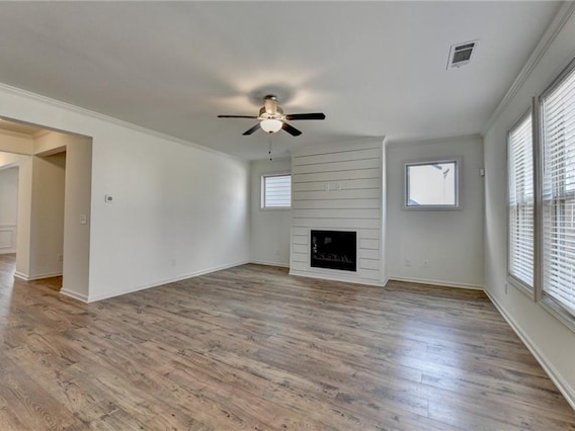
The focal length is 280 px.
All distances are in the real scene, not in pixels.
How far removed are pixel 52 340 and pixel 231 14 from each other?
132 inches

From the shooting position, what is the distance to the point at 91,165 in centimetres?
394

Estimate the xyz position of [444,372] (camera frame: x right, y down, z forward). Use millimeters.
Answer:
(1256, 1259, 2230)

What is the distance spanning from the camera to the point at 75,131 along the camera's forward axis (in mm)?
3706

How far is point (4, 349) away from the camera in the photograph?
2.47 meters

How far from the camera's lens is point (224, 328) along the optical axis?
3046mm

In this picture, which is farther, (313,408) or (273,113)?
(273,113)

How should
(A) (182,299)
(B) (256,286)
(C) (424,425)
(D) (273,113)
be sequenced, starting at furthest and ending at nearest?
(B) (256,286) → (A) (182,299) → (D) (273,113) → (C) (424,425)

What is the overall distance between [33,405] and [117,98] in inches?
123

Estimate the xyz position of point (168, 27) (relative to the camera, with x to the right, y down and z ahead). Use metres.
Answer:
(-0.91, -1.43, 2.08)

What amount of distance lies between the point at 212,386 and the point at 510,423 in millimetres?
1912

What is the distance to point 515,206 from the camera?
3186 millimetres

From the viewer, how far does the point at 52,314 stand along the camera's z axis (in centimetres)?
338

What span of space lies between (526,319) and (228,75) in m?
3.81

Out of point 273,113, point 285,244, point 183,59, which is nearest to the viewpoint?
point 183,59

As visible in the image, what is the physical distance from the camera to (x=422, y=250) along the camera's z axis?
522 cm

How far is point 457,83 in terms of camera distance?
296 cm

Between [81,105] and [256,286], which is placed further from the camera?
[256,286]

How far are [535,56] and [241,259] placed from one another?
6098 millimetres

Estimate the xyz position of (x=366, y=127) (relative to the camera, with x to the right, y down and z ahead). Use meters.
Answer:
(1.26, -1.40, 4.42)

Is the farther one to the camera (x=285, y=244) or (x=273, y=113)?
(x=285, y=244)

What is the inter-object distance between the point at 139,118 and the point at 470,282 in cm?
605

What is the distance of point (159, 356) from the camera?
2408 millimetres
